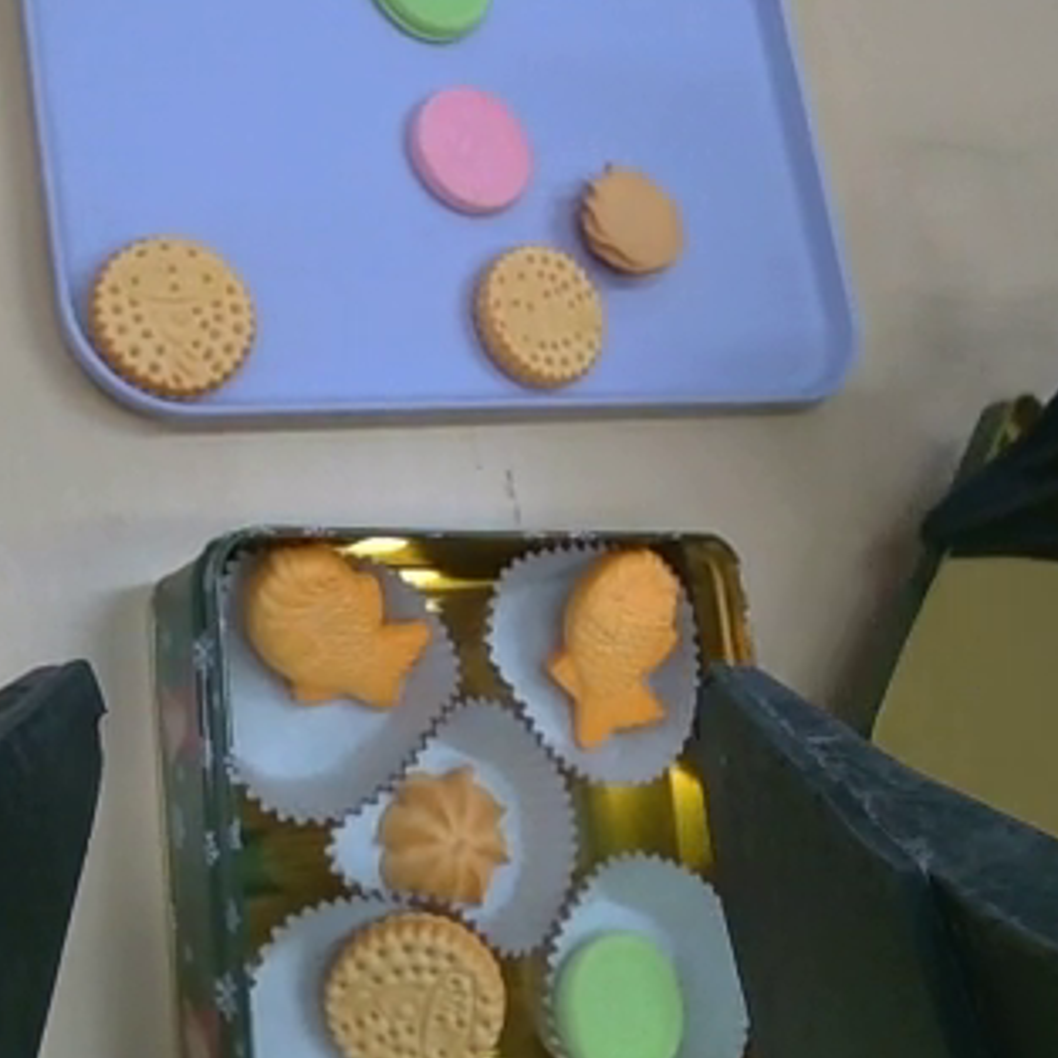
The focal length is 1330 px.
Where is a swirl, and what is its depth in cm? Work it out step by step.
Pixel: (447, 839)
Edges: (436, 774), (448, 908)
Size in pixels = sqrt((448 - 436)**2 + (908 - 774)**2) = 135 px
True size ~ 3.8 cm
Depth = focal length * true size / size in pixels = 1330 * 3.8 / 135 = 37.4 cm
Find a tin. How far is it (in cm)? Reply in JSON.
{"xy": [187, 897], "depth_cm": 33.5}
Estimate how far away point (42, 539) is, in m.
0.357
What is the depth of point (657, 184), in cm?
49.5
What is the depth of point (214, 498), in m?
0.384
